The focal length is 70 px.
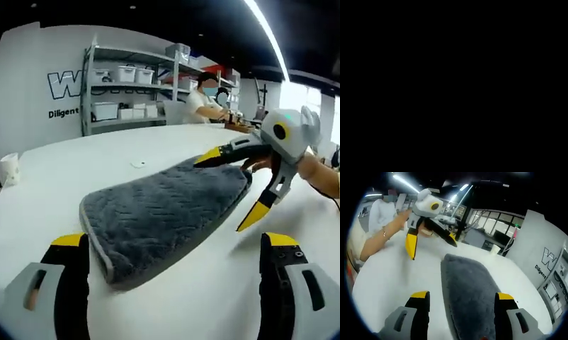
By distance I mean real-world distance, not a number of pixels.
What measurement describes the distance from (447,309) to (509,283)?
34.4 centimetres

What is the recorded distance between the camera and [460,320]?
109mm

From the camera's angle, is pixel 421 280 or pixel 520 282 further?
pixel 520 282

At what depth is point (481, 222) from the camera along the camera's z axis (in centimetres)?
470.5

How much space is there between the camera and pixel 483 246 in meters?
2.004

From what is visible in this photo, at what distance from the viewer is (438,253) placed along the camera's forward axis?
0.992ft

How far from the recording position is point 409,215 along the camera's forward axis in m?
0.130

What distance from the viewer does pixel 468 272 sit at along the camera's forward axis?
0.239 m

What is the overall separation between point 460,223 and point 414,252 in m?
0.477

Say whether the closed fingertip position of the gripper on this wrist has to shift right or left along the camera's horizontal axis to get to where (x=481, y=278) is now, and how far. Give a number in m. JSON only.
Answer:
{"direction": "right", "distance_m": 0.062}

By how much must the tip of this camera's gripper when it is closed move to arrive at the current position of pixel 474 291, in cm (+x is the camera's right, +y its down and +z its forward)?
(2.6, 3.0, 5.6)

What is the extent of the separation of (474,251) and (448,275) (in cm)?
32.7

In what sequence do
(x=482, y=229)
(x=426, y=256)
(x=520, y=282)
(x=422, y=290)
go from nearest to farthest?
(x=422, y=290), (x=426, y=256), (x=520, y=282), (x=482, y=229)

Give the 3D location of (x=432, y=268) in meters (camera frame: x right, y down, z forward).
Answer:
(-0.084, 0.028, 0.218)

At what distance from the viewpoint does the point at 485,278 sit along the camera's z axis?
245 millimetres

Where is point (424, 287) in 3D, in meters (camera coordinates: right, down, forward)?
(-0.085, 0.067, 0.152)

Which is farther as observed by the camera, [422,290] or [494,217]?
[494,217]

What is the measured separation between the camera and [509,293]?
246mm

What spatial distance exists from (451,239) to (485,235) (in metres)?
2.077

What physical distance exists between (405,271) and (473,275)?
8.20 inches

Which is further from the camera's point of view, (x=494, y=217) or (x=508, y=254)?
(x=494, y=217)

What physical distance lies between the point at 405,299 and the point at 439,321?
8.2 centimetres

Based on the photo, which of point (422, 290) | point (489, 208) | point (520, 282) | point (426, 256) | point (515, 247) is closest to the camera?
point (422, 290)

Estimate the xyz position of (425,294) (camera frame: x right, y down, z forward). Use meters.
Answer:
(-0.048, 0.049, 0.086)

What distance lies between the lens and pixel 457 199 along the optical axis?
3.921 m

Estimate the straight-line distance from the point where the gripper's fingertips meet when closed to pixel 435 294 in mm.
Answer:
75

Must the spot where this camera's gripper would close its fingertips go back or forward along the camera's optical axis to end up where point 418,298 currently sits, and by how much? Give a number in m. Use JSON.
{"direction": "back", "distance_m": 0.053}
